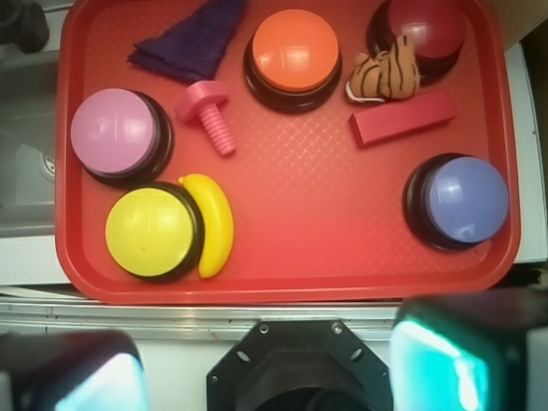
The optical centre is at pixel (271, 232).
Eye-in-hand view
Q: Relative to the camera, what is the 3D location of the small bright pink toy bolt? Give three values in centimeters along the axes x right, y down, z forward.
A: (-5.1, -9.9, 27.1)
